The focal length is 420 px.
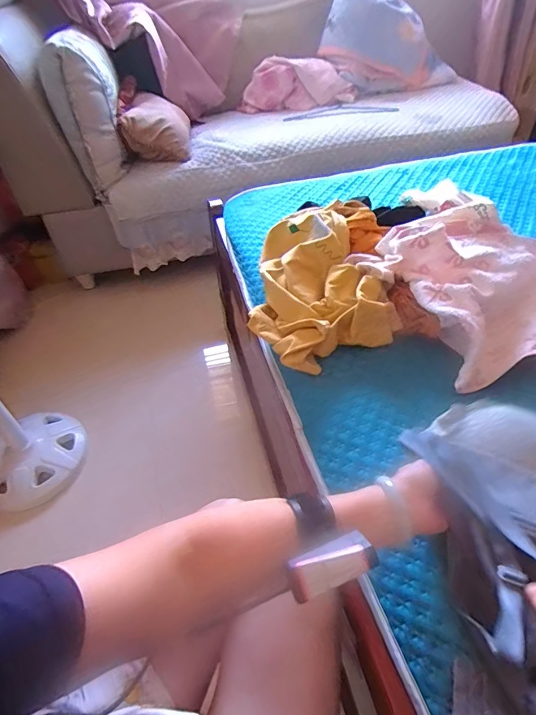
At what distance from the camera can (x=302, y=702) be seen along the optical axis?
18.37 inches

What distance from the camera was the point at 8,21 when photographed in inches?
48.04

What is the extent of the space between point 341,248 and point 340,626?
55.1 centimetres

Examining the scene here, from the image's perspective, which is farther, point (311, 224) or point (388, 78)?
point (388, 78)

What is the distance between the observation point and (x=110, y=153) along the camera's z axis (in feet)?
4.41

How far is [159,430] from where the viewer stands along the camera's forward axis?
1.22m

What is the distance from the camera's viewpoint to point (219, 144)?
1451 millimetres

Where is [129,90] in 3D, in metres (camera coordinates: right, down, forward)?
(-0.468, -0.900, 1.429)

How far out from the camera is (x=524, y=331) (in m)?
0.64

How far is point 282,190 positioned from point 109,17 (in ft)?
3.03

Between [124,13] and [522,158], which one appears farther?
[124,13]

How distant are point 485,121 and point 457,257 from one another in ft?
4.08

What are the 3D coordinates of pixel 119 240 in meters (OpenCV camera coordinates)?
(-0.506, -0.397, 1.439)

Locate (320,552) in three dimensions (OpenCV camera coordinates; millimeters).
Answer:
(42, 155, 337)

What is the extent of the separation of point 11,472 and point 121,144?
1.02 metres

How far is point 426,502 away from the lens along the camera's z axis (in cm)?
42.1

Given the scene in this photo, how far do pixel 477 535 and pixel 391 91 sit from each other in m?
1.89

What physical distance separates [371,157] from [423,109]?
0.34 m

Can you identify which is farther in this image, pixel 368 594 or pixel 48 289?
pixel 48 289

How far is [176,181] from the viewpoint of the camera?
1386 millimetres

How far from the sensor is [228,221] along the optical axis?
3.501 ft

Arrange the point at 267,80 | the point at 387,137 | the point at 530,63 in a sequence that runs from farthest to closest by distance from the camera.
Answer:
the point at 530,63 → the point at 267,80 → the point at 387,137

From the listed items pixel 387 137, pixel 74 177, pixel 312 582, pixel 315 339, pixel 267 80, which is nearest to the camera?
pixel 312 582
